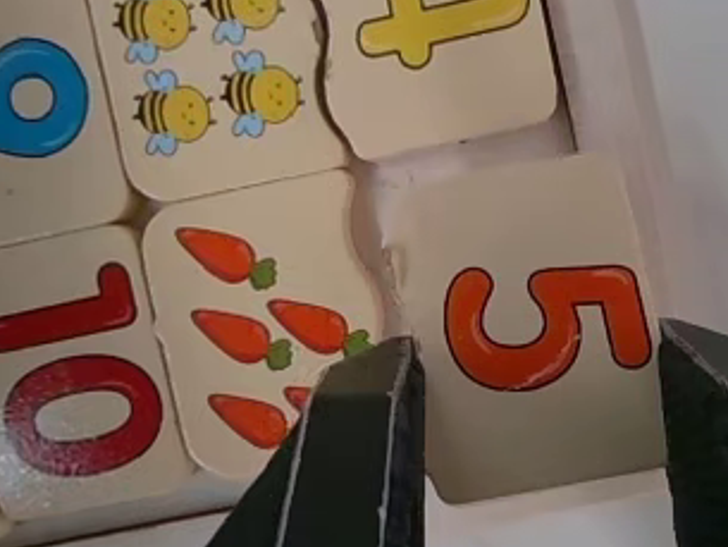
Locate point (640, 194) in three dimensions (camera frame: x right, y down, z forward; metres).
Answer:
(0.035, -0.010, 0.114)

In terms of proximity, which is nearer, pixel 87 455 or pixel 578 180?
pixel 578 180

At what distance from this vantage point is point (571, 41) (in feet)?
0.37

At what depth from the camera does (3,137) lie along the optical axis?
124 millimetres

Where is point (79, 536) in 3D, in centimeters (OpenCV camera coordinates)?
(-3.9, 3.7, 13.2)

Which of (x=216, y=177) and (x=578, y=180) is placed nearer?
(x=578, y=180)

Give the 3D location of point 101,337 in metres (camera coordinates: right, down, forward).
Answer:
(-0.034, 0.009, 0.124)

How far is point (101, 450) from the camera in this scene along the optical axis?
0.411ft

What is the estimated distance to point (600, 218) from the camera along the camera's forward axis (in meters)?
0.10

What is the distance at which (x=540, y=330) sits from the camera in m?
0.10

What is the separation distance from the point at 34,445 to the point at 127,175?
3.8 cm

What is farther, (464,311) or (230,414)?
(230,414)

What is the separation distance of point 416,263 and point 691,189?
39 mm

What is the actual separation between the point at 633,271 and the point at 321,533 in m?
0.05

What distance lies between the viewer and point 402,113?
116 mm

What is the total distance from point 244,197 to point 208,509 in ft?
0.14

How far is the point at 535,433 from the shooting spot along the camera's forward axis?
0.10 metres

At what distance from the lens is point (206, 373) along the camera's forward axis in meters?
0.12

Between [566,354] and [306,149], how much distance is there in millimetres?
44

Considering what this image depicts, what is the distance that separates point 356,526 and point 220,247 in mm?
60

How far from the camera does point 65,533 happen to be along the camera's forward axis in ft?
0.43
